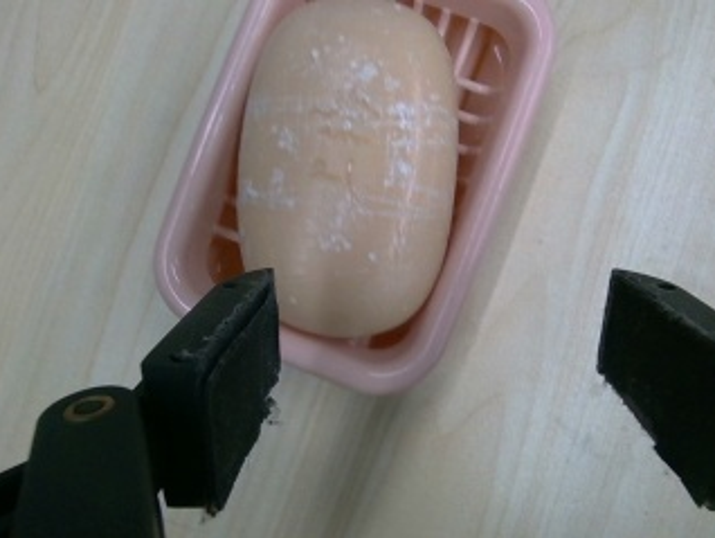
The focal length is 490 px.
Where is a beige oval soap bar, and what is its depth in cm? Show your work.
Position in the image: (349, 122)
Endpoints: (239, 168), (455, 168)
Apparent span = 455 - 239 = 216 px
True span: about 5.6 cm
Depth = focal length * true span / apparent span = 490 * 5.6 / 216 = 12.7 cm
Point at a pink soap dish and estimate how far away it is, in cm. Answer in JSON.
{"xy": [495, 30], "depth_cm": 14.8}
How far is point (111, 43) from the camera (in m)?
0.168
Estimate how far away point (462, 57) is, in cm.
15.1
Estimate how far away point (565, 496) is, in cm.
16.1
